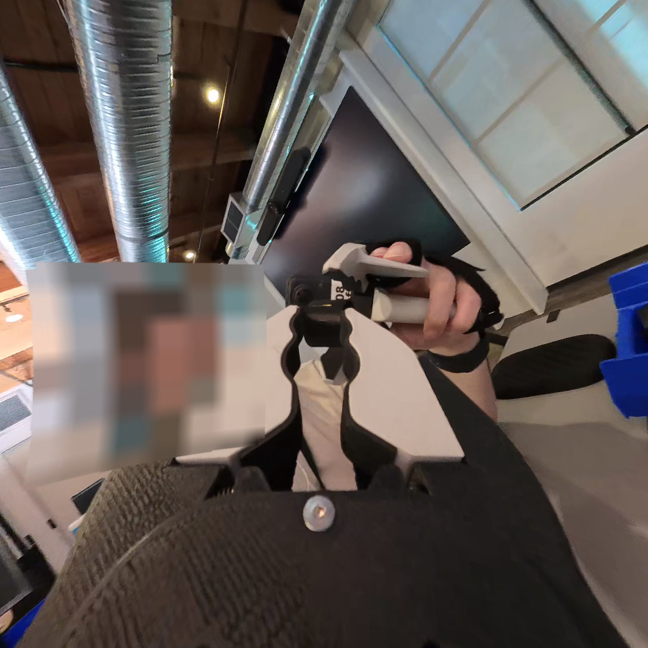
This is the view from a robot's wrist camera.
**Question:** How far back from the lens is the surface at (406, 74)?
**Answer:** 2.37 m

**Question:** How far back from the lens is the surface at (554, 294)?
**Answer:** 2.36 m

**Question:** How far back from the lens is the surface at (469, 120)?
**Answer:** 2.31 m

**Question:** How far back from the lens is the surface at (517, 108)?
**Answer:** 2.10 m

